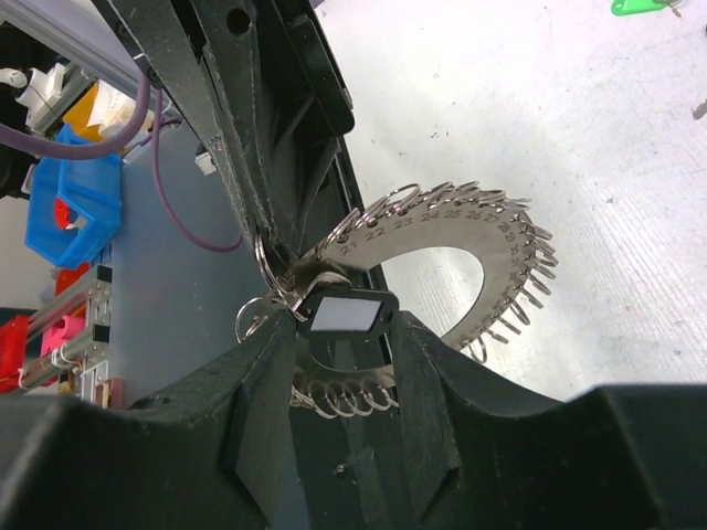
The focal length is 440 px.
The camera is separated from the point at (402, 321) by 13 centimetres.
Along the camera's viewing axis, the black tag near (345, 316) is 15 centimetres out.
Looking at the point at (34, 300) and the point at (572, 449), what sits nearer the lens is the point at (572, 449).
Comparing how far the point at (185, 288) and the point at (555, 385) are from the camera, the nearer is the point at (555, 385).
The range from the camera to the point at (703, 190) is 33 centimetres.
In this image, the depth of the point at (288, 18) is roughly 17 centimetres.
